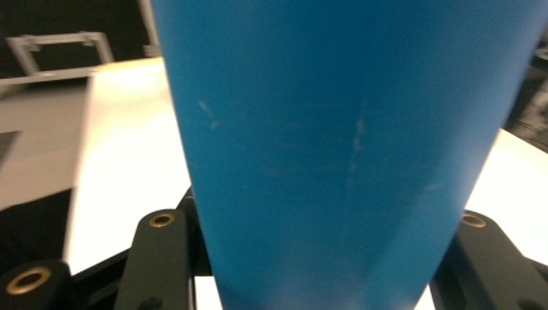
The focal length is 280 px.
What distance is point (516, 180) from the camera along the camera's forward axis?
12.54 inches

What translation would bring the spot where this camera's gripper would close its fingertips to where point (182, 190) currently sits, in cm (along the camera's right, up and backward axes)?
(-10.3, -2.8, -17.9)

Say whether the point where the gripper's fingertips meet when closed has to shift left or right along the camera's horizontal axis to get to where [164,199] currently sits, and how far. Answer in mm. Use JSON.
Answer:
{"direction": "left", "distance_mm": 118}

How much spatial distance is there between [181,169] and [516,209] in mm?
355

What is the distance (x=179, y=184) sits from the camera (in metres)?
0.299

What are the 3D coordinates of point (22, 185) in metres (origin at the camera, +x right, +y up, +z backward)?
(-1.031, -0.122, -1.147)

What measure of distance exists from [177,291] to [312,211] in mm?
32

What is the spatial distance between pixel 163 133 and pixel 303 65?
1.183ft

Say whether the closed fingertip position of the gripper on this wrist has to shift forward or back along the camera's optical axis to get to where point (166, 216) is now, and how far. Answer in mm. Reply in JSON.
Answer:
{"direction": "back", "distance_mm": 34}

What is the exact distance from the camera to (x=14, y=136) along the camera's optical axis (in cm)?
138.3

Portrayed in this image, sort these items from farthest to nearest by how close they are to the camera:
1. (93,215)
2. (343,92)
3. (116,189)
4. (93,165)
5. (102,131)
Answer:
1. (102,131)
2. (93,165)
3. (116,189)
4. (93,215)
5. (343,92)

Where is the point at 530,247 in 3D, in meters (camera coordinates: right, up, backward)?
(0.233, -0.083, -0.252)

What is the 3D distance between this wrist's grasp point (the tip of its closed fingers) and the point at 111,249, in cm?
20.5

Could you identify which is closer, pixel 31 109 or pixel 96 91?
pixel 96 91

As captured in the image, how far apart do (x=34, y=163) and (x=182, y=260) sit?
1.586m

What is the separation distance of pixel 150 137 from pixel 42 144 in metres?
1.390

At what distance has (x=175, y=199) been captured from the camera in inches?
11.11

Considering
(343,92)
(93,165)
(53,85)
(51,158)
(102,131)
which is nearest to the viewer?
(343,92)

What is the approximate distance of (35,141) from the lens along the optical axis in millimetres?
1364

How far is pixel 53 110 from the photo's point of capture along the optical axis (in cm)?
158.6

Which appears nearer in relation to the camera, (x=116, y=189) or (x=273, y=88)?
(x=273, y=88)

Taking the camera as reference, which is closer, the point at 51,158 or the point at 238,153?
the point at 238,153

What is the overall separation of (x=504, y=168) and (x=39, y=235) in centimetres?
58.6

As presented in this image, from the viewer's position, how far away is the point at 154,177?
0.304m

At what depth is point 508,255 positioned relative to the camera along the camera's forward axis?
0.064 meters

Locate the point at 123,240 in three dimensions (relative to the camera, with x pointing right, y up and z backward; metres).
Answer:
(-0.131, -0.075, -0.245)

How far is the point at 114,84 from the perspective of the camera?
46.7 centimetres
